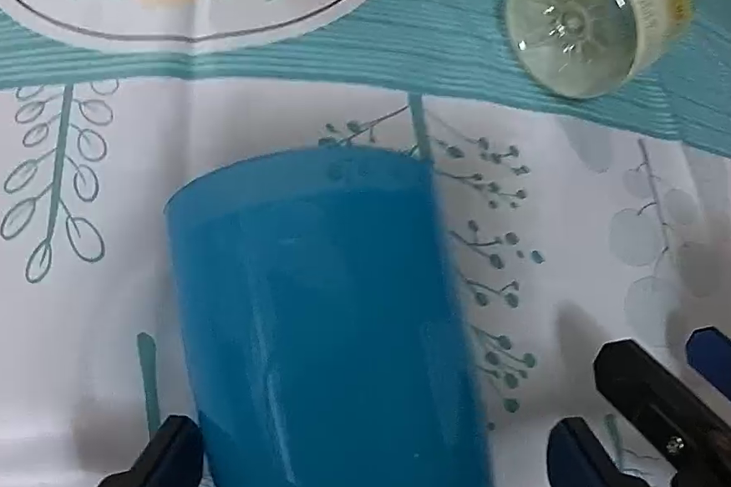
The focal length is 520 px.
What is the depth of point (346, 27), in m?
0.185
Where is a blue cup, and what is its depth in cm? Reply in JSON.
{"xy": [331, 382], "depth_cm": 9.5}
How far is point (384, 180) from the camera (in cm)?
10.4
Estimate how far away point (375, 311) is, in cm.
9.8
